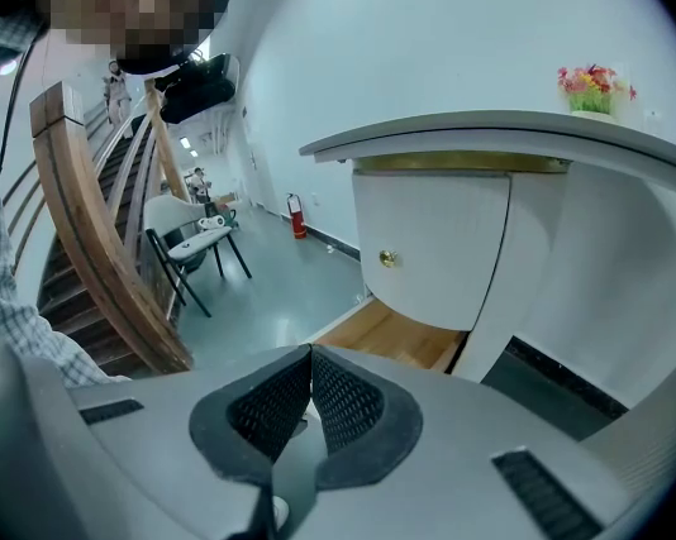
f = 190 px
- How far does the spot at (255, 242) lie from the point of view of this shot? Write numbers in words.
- two hundred twenty-three centimetres
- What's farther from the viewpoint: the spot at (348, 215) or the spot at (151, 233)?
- the spot at (348, 215)
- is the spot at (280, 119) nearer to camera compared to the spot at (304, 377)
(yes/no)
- no
